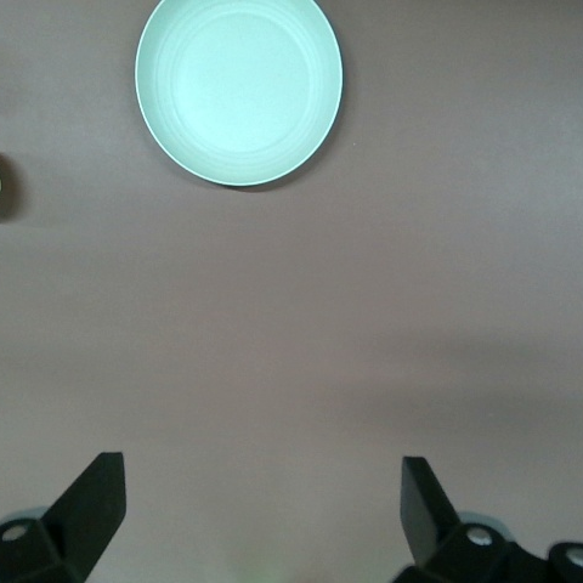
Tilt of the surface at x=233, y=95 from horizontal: 1°
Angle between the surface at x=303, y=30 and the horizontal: 22°
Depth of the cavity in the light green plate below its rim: 1.7 cm
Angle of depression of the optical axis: 81°
